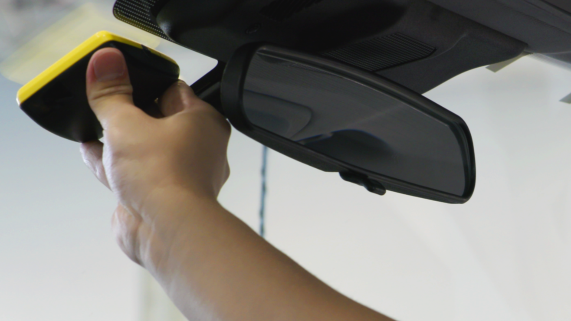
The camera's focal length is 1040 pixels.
Which one's nearer, pixel [56, 6] or the yellow transponder device at [70, 87]?
a: the yellow transponder device at [70, 87]
b: pixel [56, 6]
a
Which one's nearer, pixel [178, 4] or the mirror housing at [349, 123]?
a: the mirror housing at [349, 123]
b: pixel [178, 4]
b
Which one's nearer, pixel [211, 22] or pixel [26, 46]?
a: pixel [26, 46]
b: pixel [211, 22]
b
What's the spatial distance between the yellow transponder device at [70, 87] and the mirror housing at [349, 123]?
a: 27.1 cm
b: 54.8 cm
a
